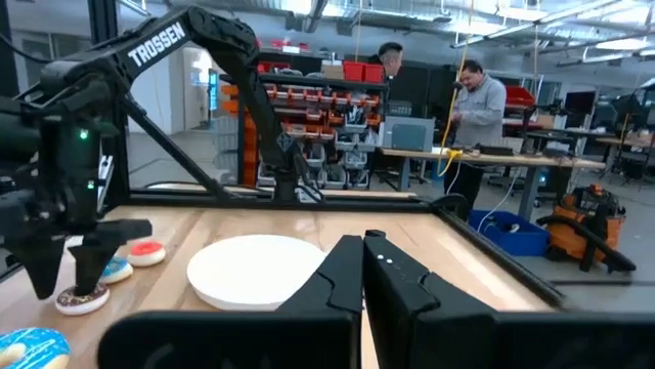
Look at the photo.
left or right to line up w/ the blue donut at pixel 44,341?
left
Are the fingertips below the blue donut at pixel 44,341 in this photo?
no
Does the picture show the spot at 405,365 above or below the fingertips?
below
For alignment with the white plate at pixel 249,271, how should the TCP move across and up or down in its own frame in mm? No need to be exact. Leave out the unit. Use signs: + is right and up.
-125, -220
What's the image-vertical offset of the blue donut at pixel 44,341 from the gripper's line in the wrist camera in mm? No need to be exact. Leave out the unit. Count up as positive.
-170
